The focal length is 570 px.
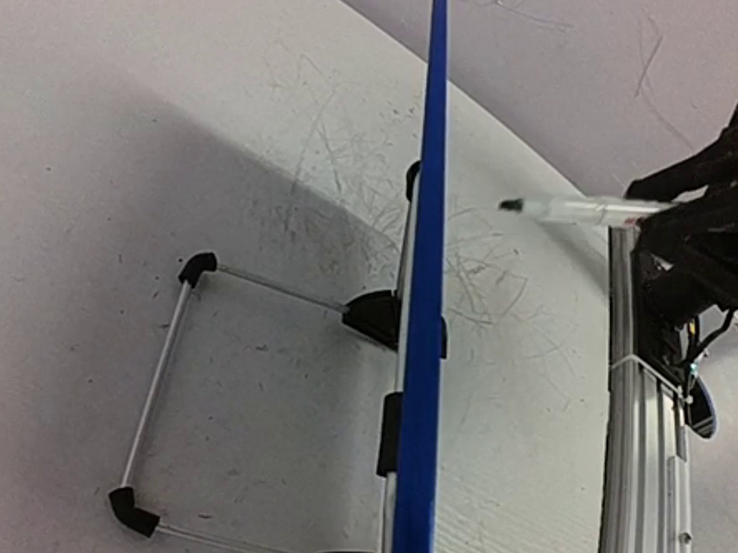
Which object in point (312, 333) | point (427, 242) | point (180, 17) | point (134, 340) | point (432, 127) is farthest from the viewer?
point (180, 17)

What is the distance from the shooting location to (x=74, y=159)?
12.49 inches

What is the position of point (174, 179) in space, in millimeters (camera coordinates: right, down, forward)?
(-126, -64, 351)

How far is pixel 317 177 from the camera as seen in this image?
42.5cm

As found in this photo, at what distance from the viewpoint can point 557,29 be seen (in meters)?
0.611

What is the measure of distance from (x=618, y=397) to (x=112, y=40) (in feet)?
1.729

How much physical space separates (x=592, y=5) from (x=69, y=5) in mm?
550

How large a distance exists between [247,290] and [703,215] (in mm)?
249

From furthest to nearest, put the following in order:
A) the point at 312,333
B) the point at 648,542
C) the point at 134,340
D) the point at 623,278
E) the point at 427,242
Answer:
the point at 623,278 → the point at 648,542 → the point at 312,333 → the point at 134,340 → the point at 427,242

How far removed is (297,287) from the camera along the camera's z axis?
1.158 ft

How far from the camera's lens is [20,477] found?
0.207 meters

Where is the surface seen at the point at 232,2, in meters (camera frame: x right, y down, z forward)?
(-0.140, -0.274, 0.515)

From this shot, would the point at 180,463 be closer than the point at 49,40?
Yes

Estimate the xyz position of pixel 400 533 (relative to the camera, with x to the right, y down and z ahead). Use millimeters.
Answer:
(4, 38, 78)

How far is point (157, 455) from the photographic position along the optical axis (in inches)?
9.77

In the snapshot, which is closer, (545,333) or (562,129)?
(545,333)

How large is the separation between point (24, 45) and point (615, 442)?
1.850 feet

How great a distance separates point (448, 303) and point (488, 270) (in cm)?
7.3

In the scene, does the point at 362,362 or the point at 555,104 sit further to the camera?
the point at 555,104

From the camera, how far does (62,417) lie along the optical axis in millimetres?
233

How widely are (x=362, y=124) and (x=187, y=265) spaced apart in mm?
250

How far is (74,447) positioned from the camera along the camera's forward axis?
22.8 centimetres

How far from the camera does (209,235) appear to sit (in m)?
0.340
